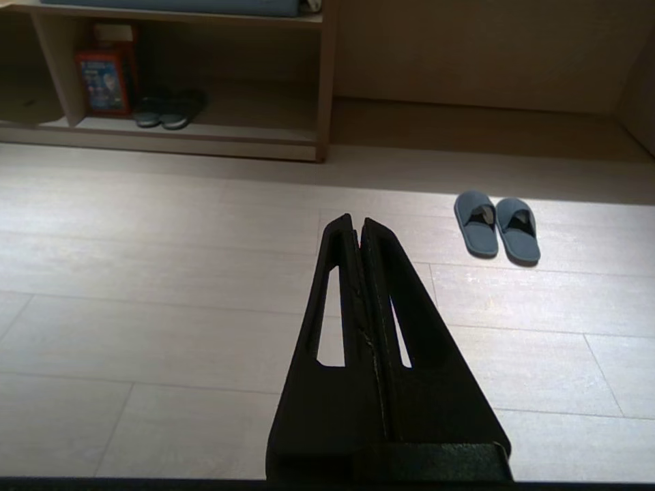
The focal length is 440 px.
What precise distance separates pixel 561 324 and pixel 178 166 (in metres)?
1.158

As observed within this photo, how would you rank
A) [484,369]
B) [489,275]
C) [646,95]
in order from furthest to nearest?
1. [646,95]
2. [489,275]
3. [484,369]

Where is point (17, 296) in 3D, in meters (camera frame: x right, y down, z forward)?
(-0.686, 0.113, 0.961)

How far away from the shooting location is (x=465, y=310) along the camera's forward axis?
1.003 m

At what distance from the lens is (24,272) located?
1.015m

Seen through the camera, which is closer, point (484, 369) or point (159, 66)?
point (484, 369)

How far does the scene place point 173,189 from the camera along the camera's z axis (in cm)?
129.4

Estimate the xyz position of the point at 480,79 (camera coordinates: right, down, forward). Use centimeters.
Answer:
(60.9, -66.2, 175.9)

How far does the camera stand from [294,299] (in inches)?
39.50

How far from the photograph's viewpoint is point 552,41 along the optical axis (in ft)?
5.424

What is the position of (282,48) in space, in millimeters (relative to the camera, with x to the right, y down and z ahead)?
(-173, -757, 1692)

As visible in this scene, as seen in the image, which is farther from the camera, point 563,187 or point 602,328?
point 563,187

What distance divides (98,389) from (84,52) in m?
1.101

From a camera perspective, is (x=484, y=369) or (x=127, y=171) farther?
(x=127, y=171)

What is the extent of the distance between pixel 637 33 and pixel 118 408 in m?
2.041

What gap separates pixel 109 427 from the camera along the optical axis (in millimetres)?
746

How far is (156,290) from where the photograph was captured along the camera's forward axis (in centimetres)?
99.7

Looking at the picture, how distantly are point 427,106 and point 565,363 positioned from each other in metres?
1.223

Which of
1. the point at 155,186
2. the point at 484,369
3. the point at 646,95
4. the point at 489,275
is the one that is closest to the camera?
the point at 484,369

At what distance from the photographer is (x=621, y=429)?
2.623 ft

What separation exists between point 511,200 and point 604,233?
0.269 metres

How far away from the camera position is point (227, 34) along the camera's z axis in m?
1.663

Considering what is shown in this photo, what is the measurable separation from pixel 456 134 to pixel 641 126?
0.686 metres
